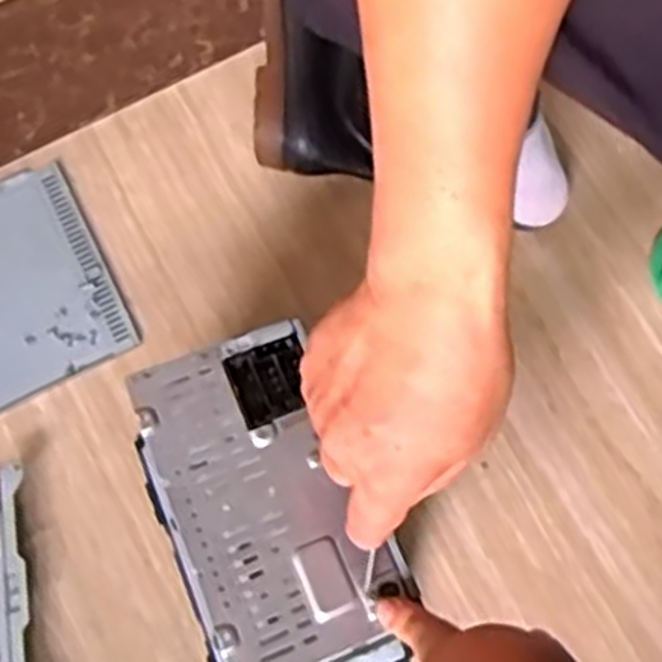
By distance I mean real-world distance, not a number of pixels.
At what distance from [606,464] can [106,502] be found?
366mm

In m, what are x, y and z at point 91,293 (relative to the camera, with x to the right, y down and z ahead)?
(-0.185, -0.029, 0.781)

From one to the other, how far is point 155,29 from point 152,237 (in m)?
0.20

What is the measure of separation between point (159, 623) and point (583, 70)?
481mm

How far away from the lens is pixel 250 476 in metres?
0.52

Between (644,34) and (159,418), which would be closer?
(644,34)

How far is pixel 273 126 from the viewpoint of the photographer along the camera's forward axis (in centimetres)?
75.5

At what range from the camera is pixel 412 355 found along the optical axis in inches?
15.17

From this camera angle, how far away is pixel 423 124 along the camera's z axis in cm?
35.3

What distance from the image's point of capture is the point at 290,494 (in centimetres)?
51.5

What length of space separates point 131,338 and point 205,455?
26.7 cm

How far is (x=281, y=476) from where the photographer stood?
518 mm

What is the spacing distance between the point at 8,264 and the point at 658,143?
541 millimetres

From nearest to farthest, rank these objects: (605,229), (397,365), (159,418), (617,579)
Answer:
1. (397,365)
2. (159,418)
3. (617,579)
4. (605,229)

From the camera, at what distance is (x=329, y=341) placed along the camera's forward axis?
411 mm

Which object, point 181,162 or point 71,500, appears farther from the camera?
point 181,162

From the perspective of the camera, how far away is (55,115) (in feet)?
2.76

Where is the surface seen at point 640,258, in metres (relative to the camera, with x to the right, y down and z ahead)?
(0.240, -0.056, 0.739)

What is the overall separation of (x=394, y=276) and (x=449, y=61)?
0.09m

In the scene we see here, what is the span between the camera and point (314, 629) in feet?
1.60

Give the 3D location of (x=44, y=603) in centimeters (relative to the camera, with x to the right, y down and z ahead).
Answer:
(-20.0, 19.3, 70.6)

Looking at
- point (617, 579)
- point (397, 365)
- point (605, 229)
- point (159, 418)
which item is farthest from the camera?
point (605, 229)
